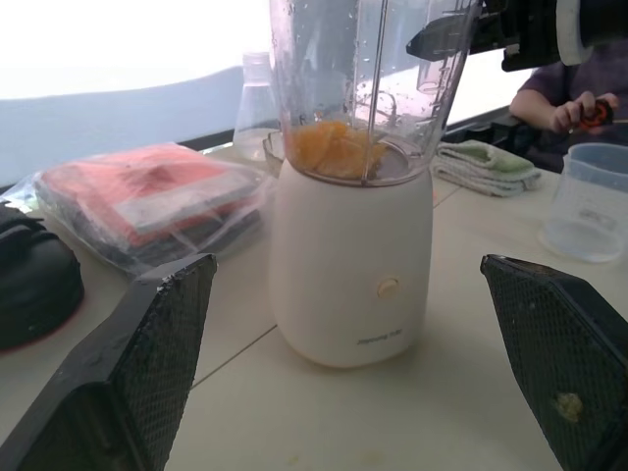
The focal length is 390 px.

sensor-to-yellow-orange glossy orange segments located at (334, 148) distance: 231 mm
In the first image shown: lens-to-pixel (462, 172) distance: 595 mm
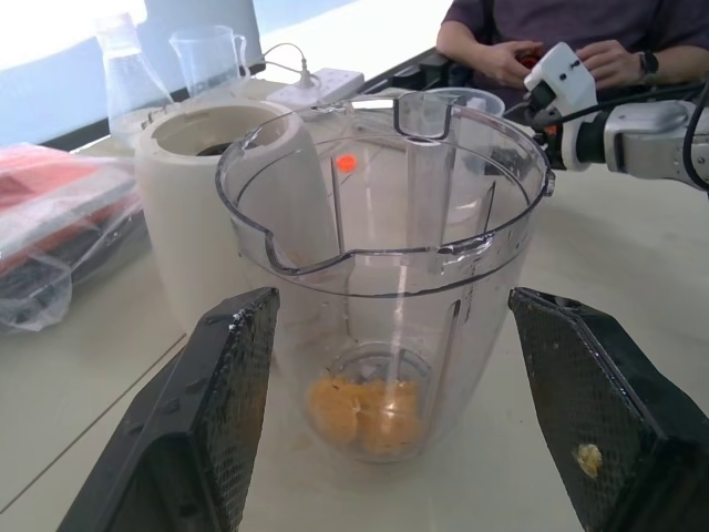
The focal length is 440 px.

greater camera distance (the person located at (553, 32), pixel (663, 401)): The person located at (553, 32)
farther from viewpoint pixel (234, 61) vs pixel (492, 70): Pixel (492, 70)
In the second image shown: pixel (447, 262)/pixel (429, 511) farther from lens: Pixel (429, 511)
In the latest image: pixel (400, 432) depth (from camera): 229 mm
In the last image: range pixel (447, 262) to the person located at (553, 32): 1067 mm
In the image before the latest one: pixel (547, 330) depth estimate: 73 mm
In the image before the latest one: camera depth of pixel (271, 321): 352 mm
